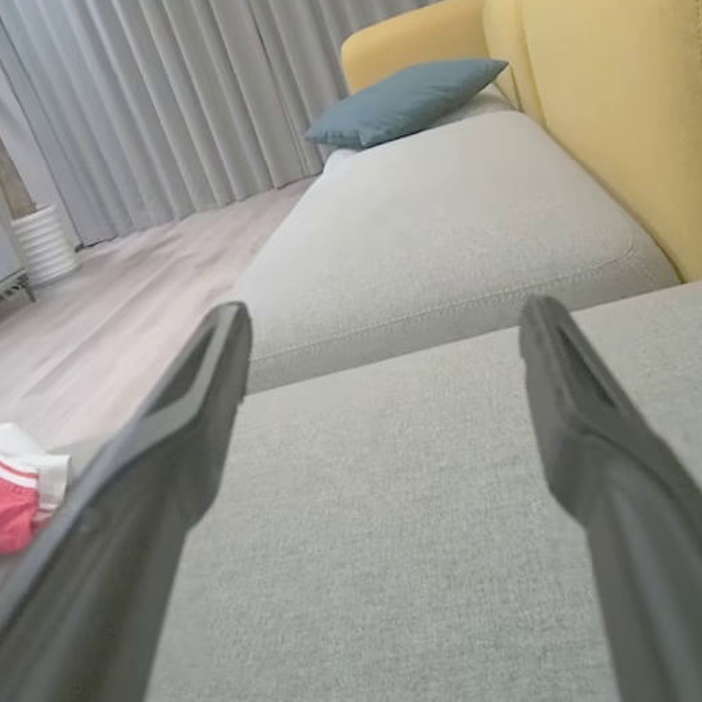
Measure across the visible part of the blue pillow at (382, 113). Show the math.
Real size ~ 50.9 cm
Endpoints: (324, 144), (490, 59)
Size in the image = sqrt((490 - 324)**2 + (144 - 59)**2) = 186 px
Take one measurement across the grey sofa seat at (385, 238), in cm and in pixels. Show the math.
Real size ~ 48.9 cm
Endpoints: (243, 275), (596, 185)
Size in the image = sqrt((596 - 243)**2 + (275 - 185)**2) = 364 px
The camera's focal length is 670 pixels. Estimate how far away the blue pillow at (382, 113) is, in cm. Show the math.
Distance from the camera = focal length * real size / size in the image = 670 * 50.9 / 186 = 183.3 cm
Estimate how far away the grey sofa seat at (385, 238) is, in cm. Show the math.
Distance from the camera = focal length * real size / size in the image = 670 * 48.9 / 364 = 90.0 cm
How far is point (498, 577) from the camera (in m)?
0.27
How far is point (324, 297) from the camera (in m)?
0.75
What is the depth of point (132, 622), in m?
0.07
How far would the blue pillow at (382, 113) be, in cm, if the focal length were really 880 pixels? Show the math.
Distance from the camera = focal length * real size / size in the image = 880 * 50.9 / 186 = 240.8 cm
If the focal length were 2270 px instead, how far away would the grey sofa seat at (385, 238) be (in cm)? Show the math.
Distance from the camera = focal length * real size / size in the image = 2270 * 48.9 / 364 = 305.0 cm
